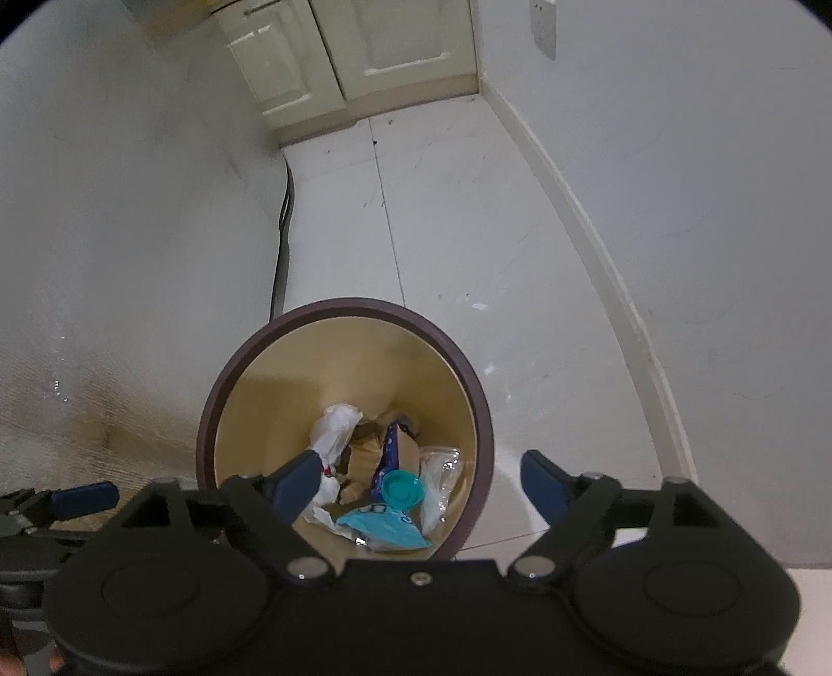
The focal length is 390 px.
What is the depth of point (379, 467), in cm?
45.7
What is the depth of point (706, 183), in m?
0.26
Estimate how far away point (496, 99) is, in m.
0.76
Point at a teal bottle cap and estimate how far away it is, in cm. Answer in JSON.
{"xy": [403, 491], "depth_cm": 44.3}
